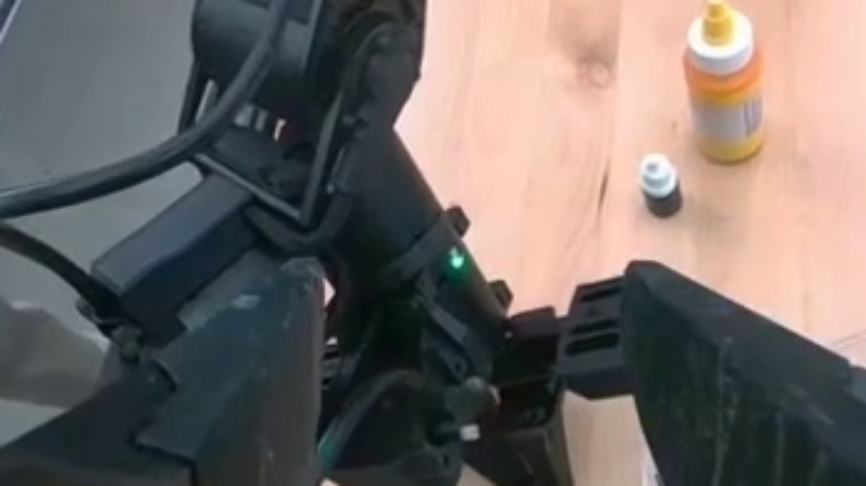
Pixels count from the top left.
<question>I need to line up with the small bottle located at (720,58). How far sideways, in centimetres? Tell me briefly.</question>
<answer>Approximately 13.5 cm right.</answer>
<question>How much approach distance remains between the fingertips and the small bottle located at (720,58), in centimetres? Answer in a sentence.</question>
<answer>It's 25.8 cm.</answer>
